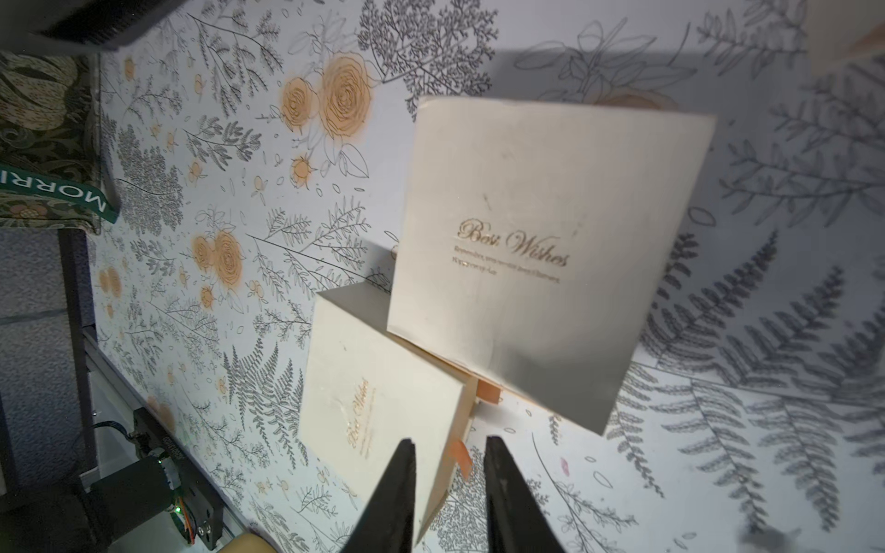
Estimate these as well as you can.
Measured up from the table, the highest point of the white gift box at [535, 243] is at 4 cm.
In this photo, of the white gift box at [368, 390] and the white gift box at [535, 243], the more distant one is the white gift box at [368, 390].
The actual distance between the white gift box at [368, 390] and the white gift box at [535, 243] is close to 10 cm.
